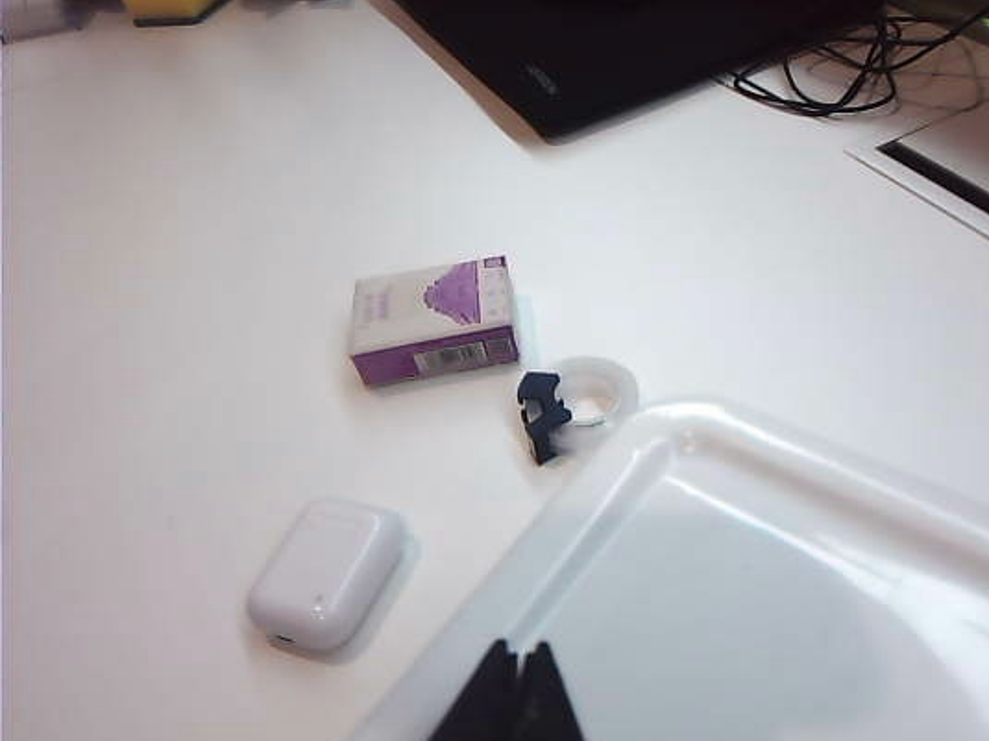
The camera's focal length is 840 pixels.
<question>Lateral offset, tool tip to the box located at (440, 320) in cm?</question>
<answer>left: 6.9</answer>
<question>Give the lateral move that would center the gripper on the white tray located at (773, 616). Measure in cm.</question>
<answer>right: 6.4</answer>
<question>From the fingertips, how far forward (along the gripper axis) is the white tray in cm? Number only.</question>
<answer>13.5</answer>
<question>Which way is the tape roll from the fingertips, left or right, and how far in cm?</question>
<answer>right: 0.2</answer>
<question>After going 31 cm forward, am I still short of the tape roll?</question>
<answer>no</answer>
<question>How far forward along the gripper's axis does the box located at (440, 320) sit relative to the gripper's fingertips in cm? Number only.</question>
<answer>26.3</answer>
